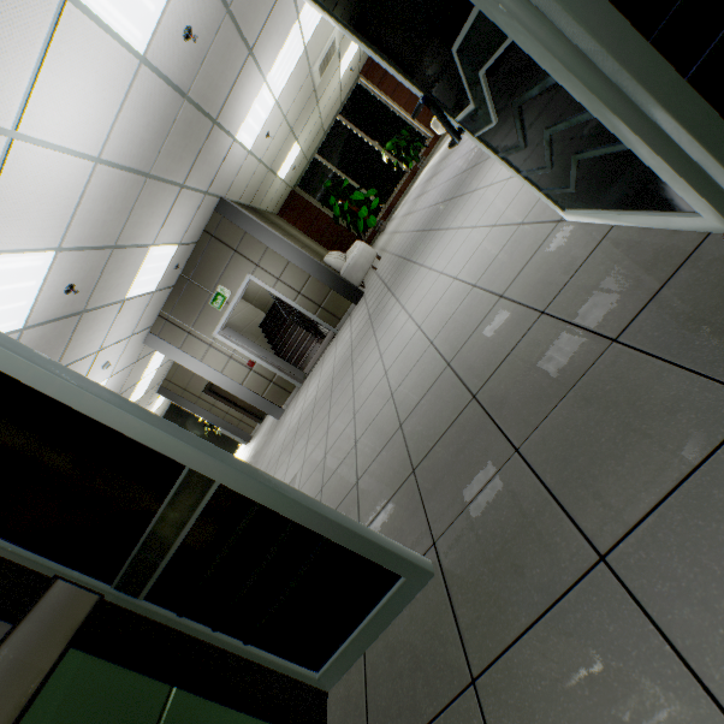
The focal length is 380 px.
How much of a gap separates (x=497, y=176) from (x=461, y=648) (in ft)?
13.0

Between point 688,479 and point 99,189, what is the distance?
199 inches

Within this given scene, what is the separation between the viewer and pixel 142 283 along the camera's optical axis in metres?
6.32

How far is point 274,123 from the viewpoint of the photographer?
7.62 m

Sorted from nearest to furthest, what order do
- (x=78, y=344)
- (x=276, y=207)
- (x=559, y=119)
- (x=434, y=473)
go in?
(x=559, y=119) < (x=434, y=473) < (x=78, y=344) < (x=276, y=207)

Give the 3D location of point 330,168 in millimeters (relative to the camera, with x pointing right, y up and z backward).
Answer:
(-1084, 6539, -12972)

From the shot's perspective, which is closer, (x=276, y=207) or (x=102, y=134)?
(x=102, y=134)

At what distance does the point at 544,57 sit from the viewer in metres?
0.95

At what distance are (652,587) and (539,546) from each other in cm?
32

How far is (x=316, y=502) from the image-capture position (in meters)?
1.37

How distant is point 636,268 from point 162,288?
767cm

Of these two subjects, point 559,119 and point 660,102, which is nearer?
point 660,102

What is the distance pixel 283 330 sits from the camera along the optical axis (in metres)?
11.4

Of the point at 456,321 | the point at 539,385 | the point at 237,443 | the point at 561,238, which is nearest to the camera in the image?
the point at 539,385

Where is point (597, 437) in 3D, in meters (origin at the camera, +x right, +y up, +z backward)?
(0.70, -0.22, -1.14)

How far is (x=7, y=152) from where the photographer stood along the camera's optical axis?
281 cm

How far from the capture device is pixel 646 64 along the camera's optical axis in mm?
947

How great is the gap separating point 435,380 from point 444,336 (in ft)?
1.42

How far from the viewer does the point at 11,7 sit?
228cm

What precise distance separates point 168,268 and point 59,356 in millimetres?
2473

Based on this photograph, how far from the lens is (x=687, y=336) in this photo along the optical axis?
107 centimetres

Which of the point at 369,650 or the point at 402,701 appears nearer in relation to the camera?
the point at 402,701

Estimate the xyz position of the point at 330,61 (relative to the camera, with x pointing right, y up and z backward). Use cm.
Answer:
(-70, 656, -836)
